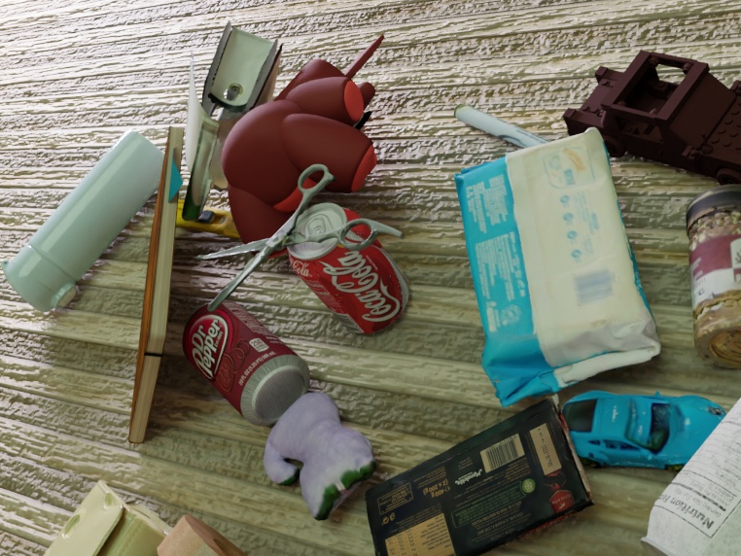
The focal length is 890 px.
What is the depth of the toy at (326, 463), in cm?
65.0
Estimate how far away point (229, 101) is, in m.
0.80
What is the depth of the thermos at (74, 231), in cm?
93.6
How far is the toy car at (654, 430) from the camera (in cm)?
55.0
